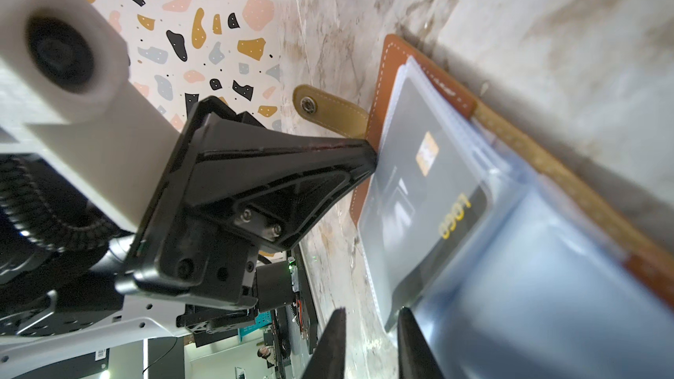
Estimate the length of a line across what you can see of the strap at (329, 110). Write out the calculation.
Physical span ≈ 1.6 cm
Edges: (323, 126), (336, 96)
Span in the image = √((336 − 323)² + (126 − 96)²) = 33 px
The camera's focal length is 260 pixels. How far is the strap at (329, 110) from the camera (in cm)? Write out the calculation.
Distance from the camera = focal length × physical span ÷ span in the image = 260 × 1.6 ÷ 33 = 12.6 cm
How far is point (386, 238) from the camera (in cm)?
11.5
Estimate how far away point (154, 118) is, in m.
0.119
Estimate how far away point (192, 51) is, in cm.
51.1
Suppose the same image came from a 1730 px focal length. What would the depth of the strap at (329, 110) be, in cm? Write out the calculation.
Distance from the camera = focal length × physical span ÷ span in the image = 1730 × 1.6 ÷ 33 = 83.9 cm
